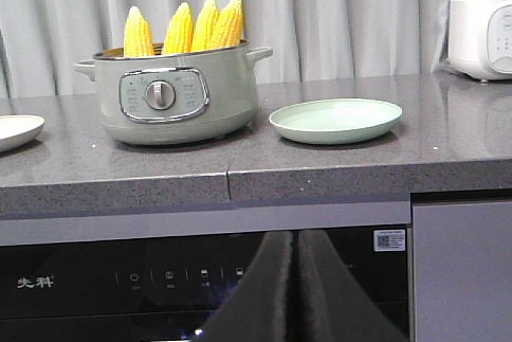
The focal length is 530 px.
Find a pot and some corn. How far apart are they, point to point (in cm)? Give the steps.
Pot: pixel (172, 99), depth ~ 70.9 cm
Corn: pixel (138, 28), depth ~ 85.7 cm
Difference across the image ~ 15.6 cm
Depth difference = 85.7 - 70.9 = 14.8 cm
Straight-line distance = sqrt(difference across the image**2 + depth difference**2) = sqrt(15.6**2 + 14.8**2) = 21.5 cm
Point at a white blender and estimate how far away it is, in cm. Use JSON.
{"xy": [506, 5], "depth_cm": 98.6}
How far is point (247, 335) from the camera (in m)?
0.076
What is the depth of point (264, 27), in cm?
123.6
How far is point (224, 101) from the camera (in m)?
0.750
